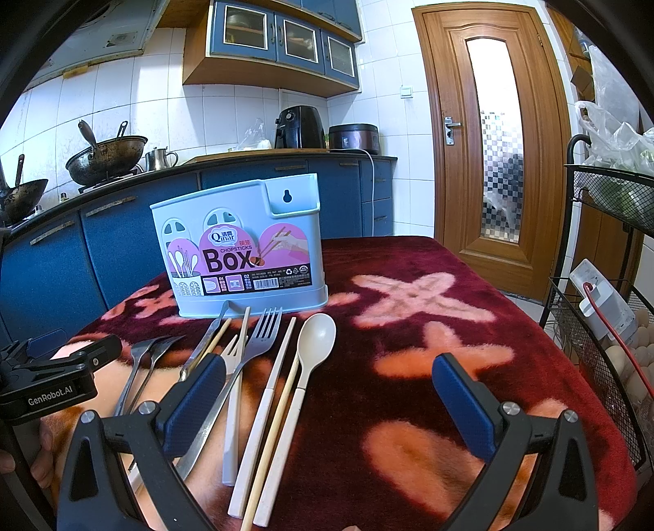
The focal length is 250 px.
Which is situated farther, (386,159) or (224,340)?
(386,159)

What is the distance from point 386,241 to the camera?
0.480m

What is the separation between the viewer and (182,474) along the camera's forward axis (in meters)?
0.088

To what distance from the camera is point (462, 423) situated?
0.073 metres

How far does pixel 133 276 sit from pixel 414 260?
2.280 feet

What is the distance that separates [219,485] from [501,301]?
0.982 ft

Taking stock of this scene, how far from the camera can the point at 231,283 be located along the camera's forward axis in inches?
9.93

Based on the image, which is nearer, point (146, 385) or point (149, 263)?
point (146, 385)

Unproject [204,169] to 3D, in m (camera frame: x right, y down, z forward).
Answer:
(-0.371, -0.343, 0.633)

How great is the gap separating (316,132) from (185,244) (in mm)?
1170

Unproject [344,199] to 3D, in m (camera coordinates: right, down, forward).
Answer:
(0.080, -0.408, 1.175)

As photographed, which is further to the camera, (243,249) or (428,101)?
(428,101)

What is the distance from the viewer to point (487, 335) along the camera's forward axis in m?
0.179

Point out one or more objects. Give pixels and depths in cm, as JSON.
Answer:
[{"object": "blanket-covered table", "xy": [409, 253], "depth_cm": 40.3}, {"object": "beige spoon", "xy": [317, 335], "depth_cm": 19.7}, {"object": "larger metal fork", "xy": [262, 331], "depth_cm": 20.5}, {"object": "small beige plastic fork", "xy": [232, 360], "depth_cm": 18.3}, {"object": "metal knife", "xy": [204, 343], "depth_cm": 19.7}, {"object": "wooden door", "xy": [495, 135], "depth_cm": 98.0}]

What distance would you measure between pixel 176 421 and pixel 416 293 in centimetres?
26.4

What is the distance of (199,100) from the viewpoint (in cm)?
90.0

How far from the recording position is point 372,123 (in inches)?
55.82

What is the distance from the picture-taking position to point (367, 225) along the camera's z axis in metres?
1.382
